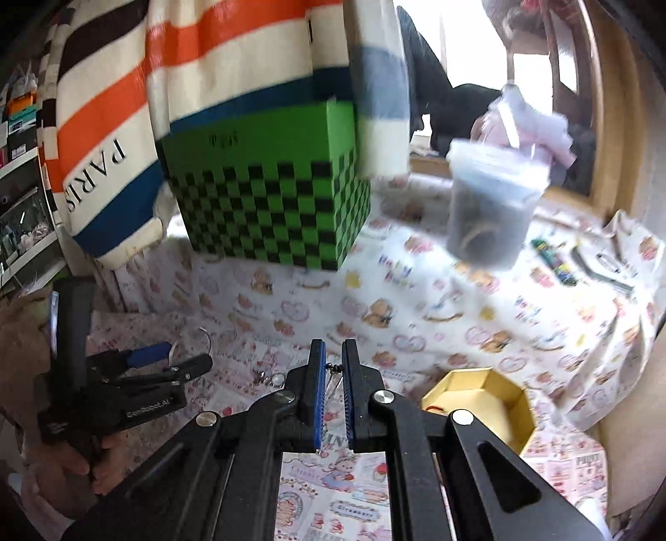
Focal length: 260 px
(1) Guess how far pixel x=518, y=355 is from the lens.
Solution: 219 mm
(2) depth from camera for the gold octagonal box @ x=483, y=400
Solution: 232 mm
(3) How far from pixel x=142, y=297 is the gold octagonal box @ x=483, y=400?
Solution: 628 mm
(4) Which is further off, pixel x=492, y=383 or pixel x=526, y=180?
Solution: Pixel x=492, y=383
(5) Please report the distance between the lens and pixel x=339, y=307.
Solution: 262 mm
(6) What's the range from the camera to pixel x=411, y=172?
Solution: 287 mm
